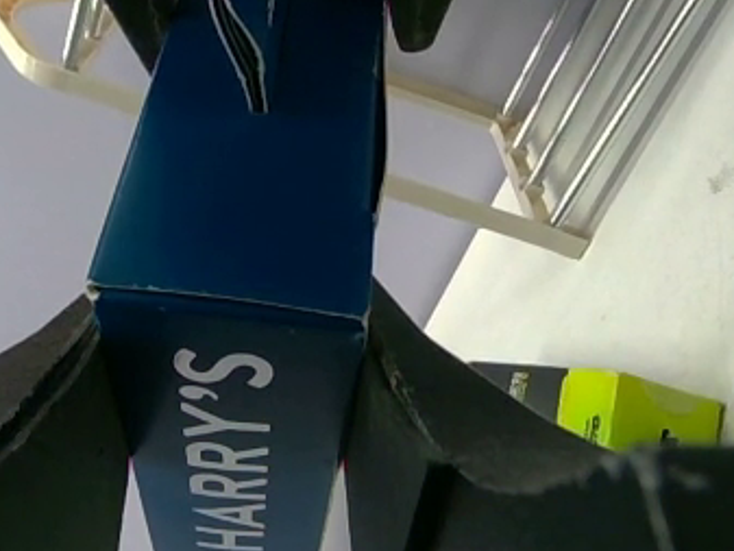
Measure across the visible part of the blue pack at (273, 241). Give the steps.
Physical size ~ 3.3 cm
Opposite edges: (107, 217), (370, 255)
Size in the image = sqrt((370 - 107)**2 + (255 - 217)**2) = 266 px
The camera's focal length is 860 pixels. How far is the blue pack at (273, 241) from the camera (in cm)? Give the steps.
Depth = focal length * physical size / size in the image = 860 * 3.3 / 266 = 10.7 cm
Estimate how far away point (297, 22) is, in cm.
13.0
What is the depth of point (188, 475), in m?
0.130
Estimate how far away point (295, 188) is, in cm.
10.9
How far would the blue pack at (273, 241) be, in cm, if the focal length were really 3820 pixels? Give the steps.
Depth = focal length * physical size / size in the image = 3820 * 3.3 / 266 = 47.4 cm
